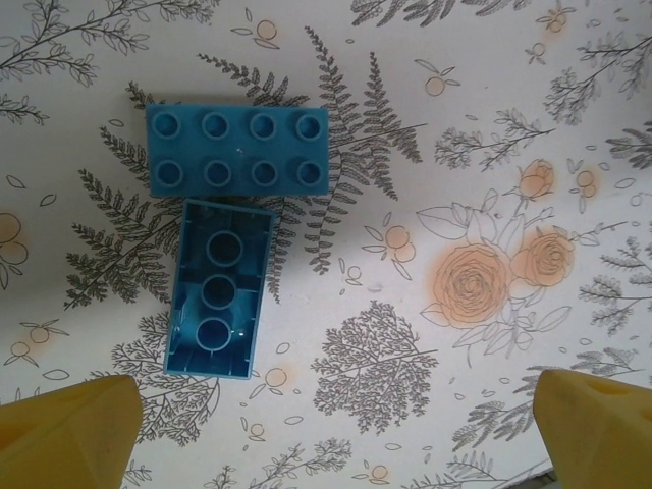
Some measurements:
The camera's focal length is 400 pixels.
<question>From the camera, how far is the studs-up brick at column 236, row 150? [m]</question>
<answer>Roughly 0.139 meters from the viewpoint.</answer>
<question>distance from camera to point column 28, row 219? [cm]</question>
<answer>14.9 centimeters from the camera.</answer>
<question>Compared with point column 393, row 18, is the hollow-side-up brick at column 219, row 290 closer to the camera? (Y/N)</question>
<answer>Y.</answer>
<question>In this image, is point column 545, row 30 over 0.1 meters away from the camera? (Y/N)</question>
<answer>Y.</answer>
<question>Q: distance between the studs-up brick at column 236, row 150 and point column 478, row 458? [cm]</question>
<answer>Straight line: 18.9 centimeters.</answer>
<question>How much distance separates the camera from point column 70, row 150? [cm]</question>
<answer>It's roughly 14.9 centimeters from the lens.</answer>
